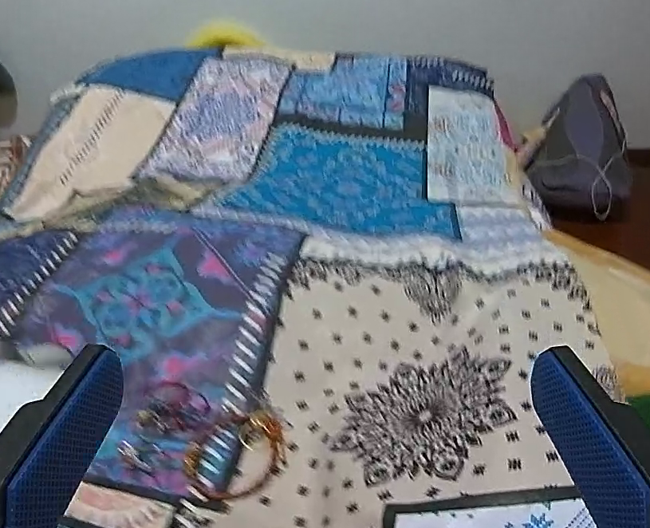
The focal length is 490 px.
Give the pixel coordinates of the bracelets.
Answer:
(234, 453)

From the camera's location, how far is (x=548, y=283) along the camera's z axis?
1.071 ft

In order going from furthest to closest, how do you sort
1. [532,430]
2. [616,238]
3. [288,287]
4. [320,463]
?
1. [616,238]
2. [288,287]
3. [320,463]
4. [532,430]

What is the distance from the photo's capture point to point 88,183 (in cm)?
63.9

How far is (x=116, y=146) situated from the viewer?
2.261 feet

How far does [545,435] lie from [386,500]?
0.08 meters

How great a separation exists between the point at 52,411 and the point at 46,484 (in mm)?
15

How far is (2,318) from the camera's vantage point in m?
0.34

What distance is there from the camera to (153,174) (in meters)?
0.65

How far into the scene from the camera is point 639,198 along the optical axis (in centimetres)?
144.5

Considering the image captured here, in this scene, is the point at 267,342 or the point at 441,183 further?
the point at 441,183

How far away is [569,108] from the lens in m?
1.36

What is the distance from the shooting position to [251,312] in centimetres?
34.4

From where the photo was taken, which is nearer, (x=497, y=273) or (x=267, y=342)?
(x=267, y=342)

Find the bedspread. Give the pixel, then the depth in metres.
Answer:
(418, 325), 0.337 metres

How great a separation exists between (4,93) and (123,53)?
56.0 centimetres

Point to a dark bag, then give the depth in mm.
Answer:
[577,154], 1288 mm

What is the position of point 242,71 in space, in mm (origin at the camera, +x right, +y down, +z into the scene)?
(-143, -331, 799)

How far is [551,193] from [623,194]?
0.761 ft

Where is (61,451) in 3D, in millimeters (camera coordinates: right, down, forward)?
(-51, 38, 82)
